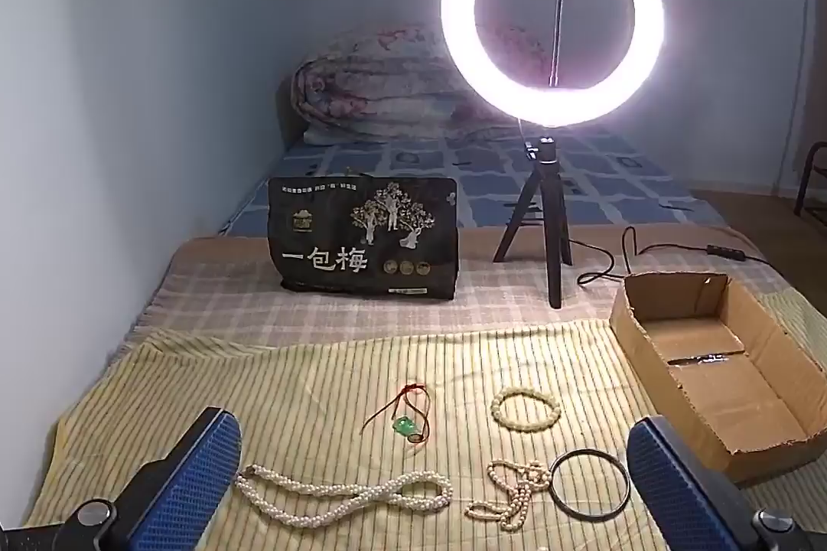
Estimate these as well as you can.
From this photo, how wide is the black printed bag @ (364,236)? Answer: 14.1 cm.
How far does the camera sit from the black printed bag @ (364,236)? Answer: 55.3 cm.
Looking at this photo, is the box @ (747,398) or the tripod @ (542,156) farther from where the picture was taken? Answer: The tripod.
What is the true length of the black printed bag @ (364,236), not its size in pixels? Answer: 23.4 cm.
